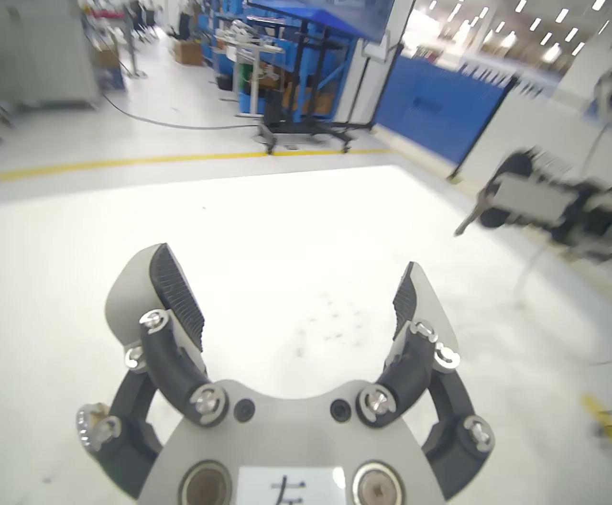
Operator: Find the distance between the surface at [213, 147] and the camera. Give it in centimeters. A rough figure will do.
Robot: 210 centimeters
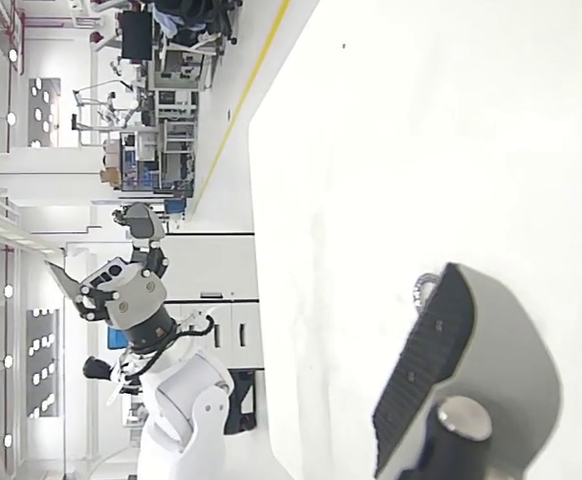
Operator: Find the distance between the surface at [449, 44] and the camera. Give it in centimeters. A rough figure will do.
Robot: 36 centimeters
